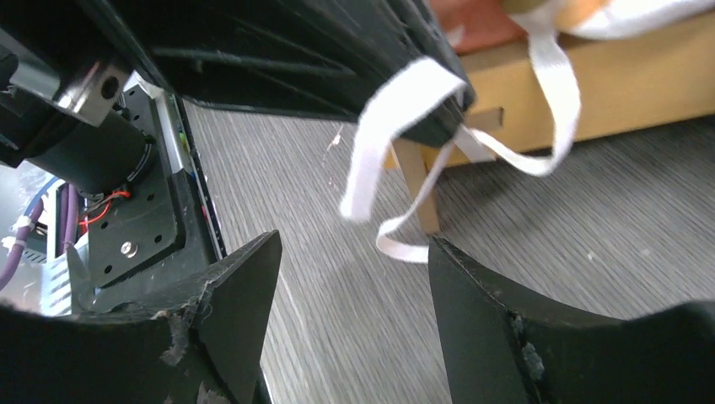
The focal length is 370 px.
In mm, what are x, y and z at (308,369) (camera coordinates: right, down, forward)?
(-27, 87, 188)

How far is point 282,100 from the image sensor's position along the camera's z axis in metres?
0.104

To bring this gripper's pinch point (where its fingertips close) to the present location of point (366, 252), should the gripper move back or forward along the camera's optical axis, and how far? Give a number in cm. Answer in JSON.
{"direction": "forward", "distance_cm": 6.1}

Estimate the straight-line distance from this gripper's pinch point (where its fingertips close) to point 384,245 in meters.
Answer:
0.063

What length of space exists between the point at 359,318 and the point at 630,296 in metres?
0.128

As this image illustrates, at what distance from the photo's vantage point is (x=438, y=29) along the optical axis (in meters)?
0.087

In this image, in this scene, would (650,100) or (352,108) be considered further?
(650,100)

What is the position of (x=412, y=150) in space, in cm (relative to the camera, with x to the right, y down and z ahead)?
(2.0, -2.0, 13.8)

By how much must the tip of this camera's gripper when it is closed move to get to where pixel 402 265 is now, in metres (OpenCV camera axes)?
(0.027, 0.017, 0.051)

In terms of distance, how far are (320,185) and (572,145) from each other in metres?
0.153

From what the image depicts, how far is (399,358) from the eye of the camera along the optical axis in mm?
179

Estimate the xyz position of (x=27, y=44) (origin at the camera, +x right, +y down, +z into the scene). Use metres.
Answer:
(-0.068, -0.033, 0.074)

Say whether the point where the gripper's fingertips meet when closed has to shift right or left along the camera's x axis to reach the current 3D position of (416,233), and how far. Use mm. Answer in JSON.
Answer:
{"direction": "right", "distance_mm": 35}

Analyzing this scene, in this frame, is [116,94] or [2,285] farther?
[2,285]

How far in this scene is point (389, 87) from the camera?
79mm

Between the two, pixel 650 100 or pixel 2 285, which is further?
pixel 2 285

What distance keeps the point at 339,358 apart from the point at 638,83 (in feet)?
0.572

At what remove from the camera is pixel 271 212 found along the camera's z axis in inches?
9.60

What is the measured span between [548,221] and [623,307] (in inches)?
1.99

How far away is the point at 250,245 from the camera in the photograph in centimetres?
12.9

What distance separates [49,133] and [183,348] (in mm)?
242

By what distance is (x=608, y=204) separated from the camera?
0.608 ft

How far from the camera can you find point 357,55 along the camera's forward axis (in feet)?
0.257

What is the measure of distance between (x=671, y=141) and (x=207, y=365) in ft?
0.782

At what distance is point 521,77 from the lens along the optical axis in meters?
0.121

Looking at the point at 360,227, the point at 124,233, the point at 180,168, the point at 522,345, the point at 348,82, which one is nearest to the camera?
the point at 522,345

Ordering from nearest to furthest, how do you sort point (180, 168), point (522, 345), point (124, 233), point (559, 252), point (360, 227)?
point (522, 345) < point (559, 252) < point (360, 227) < point (124, 233) < point (180, 168)
